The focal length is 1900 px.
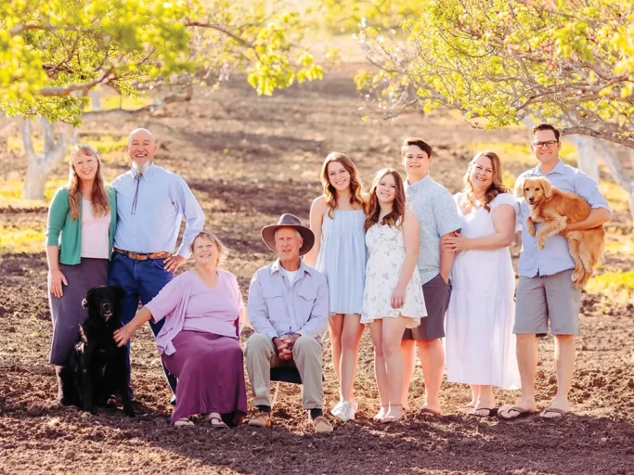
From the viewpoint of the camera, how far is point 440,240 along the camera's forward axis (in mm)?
15690

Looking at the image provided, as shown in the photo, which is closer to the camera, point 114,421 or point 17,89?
point 17,89

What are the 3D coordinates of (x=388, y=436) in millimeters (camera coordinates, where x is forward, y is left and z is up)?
(14472, -546, -1520)

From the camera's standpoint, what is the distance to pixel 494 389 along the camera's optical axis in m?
18.5

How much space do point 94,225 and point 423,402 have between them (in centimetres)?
362

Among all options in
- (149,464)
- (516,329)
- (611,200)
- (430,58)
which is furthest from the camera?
(611,200)

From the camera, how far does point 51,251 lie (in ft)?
51.7

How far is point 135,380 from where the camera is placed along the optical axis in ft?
59.0

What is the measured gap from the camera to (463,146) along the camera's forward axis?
257ft

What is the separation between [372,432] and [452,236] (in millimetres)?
1916

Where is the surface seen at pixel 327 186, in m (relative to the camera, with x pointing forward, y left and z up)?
(15.74, -0.08, 0.43)

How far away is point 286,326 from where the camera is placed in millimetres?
15348

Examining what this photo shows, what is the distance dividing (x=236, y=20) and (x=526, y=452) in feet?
85.3

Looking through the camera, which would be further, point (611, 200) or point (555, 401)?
point (611, 200)

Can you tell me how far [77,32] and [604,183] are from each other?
1983 inches

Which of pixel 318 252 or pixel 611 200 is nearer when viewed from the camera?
pixel 318 252

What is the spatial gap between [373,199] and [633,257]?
2258 centimetres

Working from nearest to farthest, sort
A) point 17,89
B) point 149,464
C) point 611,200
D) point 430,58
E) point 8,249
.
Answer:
point 17,89 → point 149,464 → point 430,58 → point 8,249 → point 611,200

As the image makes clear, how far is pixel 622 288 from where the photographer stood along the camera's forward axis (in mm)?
30291

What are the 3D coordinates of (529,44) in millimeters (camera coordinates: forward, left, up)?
(14485, -1624, 1471)

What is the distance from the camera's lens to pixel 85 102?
16.1m

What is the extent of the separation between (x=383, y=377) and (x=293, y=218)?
1503mm

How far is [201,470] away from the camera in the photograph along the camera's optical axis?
12.8 metres
